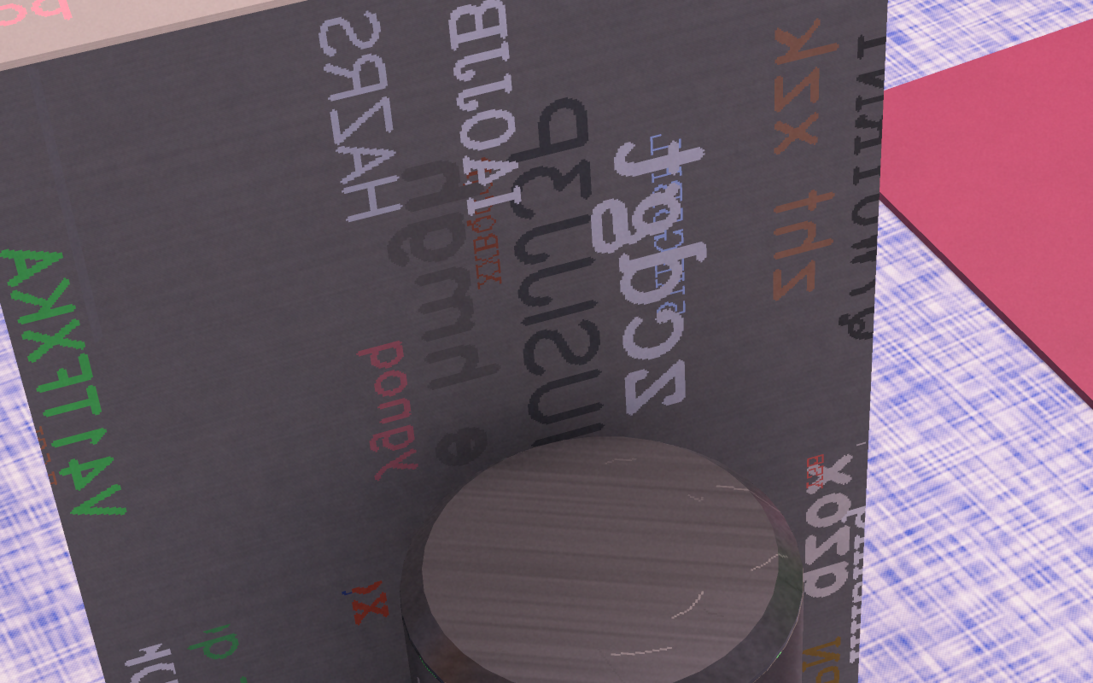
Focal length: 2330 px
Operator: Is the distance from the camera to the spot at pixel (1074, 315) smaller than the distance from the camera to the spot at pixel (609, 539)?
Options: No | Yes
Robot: No
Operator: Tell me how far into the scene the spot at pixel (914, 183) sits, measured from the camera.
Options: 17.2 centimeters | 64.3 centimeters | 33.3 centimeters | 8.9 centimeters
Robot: 64.3 centimeters
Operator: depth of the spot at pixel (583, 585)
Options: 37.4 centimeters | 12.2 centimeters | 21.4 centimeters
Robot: 37.4 centimeters
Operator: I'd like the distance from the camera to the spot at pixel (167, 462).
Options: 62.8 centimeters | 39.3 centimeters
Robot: 39.3 centimeters
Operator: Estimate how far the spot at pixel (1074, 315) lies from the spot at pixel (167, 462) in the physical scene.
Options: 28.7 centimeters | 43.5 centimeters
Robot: 28.7 centimeters
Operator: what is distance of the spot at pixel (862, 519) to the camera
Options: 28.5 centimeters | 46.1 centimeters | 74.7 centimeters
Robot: 46.1 centimeters
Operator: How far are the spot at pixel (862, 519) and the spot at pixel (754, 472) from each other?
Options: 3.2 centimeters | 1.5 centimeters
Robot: 3.2 centimeters
